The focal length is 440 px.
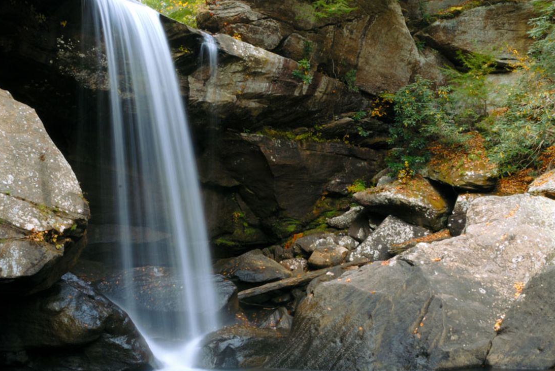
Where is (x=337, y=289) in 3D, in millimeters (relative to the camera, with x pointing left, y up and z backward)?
(-1121, -1950, -8231)

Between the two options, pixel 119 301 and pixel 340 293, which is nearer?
pixel 340 293

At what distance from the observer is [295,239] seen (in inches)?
519

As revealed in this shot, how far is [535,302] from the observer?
7210 mm

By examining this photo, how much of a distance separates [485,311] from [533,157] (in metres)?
5.14

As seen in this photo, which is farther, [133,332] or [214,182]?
[214,182]

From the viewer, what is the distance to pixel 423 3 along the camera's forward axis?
51.7ft

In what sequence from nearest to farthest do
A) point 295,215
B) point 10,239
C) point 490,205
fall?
1. point 10,239
2. point 490,205
3. point 295,215

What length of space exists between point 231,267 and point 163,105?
4559 mm

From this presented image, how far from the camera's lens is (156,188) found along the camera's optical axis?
12.0m

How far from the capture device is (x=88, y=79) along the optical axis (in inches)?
391

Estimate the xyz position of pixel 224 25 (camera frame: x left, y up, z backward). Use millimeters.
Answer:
(1503, 4502, -12449)

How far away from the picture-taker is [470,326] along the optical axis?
286 inches

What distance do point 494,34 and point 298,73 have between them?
24.5 feet

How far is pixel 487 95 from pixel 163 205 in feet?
33.0

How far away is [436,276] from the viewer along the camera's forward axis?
8.06m

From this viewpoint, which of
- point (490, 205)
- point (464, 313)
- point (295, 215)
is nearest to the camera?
point (464, 313)

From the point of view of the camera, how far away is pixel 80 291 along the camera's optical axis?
24.3 ft

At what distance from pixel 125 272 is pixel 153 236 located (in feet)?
6.22

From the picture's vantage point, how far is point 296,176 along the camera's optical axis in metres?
13.2

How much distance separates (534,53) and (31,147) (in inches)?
532

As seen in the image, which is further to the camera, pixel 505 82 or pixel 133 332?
pixel 505 82

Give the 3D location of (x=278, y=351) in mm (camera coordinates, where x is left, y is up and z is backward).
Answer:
(-9, -3089, -8118)
